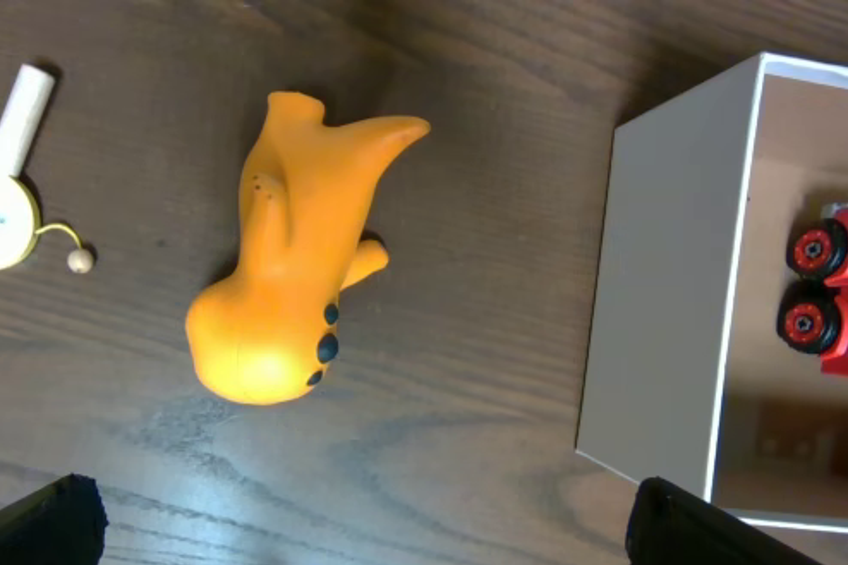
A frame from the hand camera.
Input: Which side of the fingers is the eye @ (328, 344) on, and how far over? Tell me briefly.
Output: For the eye @ (328, 344): 12mm left.
Input: If the gripper were to line up with the toy vehicle @ (840, 315), would it shift left or right? Tell me briefly.
Output: My answer: right.
Input: How far apart are the fingertips and the orange animal toy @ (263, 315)? Tell me briefly.
Output: I'd put it at 146mm.
Input: What's the camera depth reading for the toy vehicle @ (840, 315)? Tell me briefly.
Output: About 298mm.
Input: Along the approach direction, how far must the gripper still advance to reach the eye @ (328, 344)? Tell me briefly.
Output: 139mm ahead.
